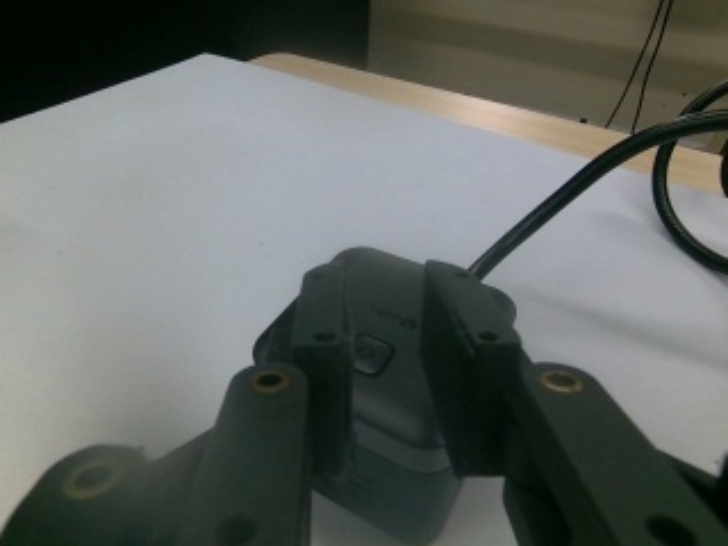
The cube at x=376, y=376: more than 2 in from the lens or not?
yes
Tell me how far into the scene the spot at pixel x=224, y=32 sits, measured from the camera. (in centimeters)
94.0
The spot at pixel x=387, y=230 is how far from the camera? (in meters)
0.268
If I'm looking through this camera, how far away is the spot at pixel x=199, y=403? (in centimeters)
18.7
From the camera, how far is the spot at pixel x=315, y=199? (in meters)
0.296
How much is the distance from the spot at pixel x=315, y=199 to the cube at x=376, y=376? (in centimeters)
18.8
